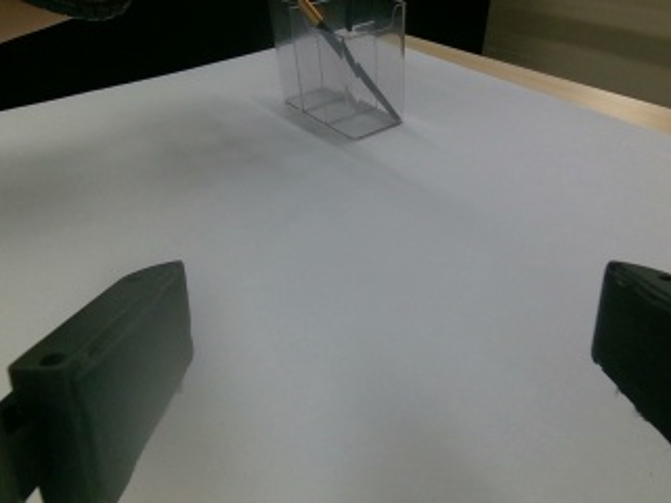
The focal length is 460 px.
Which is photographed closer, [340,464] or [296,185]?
[340,464]

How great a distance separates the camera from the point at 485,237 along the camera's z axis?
0.276m

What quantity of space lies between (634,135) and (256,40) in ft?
2.608

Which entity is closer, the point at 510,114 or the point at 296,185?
the point at 296,185

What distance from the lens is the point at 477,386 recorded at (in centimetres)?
19.7

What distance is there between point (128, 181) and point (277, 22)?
194 millimetres

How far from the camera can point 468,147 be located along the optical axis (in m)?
0.367

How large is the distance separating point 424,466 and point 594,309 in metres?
0.122

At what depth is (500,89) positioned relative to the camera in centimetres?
45.6

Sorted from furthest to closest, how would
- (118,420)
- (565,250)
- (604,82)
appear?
(604,82)
(565,250)
(118,420)

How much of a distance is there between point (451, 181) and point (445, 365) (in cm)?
16.5

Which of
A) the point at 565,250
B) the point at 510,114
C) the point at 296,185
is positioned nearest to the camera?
the point at 565,250

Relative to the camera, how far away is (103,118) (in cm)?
48.6

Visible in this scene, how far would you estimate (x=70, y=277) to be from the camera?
0.927 feet

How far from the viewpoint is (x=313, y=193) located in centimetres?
33.3

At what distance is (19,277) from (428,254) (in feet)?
0.826

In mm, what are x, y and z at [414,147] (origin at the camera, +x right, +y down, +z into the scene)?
(65, -86, 375)

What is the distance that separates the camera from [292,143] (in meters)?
0.401

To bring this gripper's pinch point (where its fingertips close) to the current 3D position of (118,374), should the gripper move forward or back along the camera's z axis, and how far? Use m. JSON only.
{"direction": "back", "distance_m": 0.044}

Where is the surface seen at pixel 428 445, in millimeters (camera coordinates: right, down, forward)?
(37, 77, 179)

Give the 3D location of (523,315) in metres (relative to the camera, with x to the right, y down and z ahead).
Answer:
(0.095, 0.032, 0.226)

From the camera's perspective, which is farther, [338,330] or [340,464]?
[338,330]

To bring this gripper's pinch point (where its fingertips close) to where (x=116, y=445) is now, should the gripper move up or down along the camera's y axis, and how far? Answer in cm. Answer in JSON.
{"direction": "down", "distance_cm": 2.2}

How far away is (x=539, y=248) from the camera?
26.5cm

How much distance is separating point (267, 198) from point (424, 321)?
0.521ft

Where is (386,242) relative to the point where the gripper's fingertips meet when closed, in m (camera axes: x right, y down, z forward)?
(0.019, -0.012, 0.170)

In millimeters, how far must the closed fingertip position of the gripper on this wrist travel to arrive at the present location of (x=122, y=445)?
66
